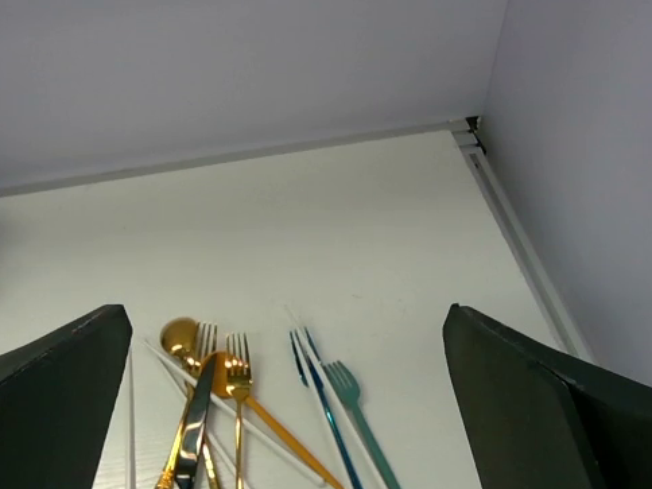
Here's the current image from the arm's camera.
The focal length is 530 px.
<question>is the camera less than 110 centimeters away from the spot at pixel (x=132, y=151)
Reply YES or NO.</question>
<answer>YES.</answer>
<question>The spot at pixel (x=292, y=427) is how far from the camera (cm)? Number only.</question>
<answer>47</answer>
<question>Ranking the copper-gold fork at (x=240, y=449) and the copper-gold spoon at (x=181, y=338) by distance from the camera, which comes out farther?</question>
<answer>copper-gold spoon</answer>
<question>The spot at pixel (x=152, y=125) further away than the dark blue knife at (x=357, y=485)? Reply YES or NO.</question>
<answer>YES.</answer>
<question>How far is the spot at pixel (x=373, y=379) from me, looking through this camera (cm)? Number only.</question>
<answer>50</answer>
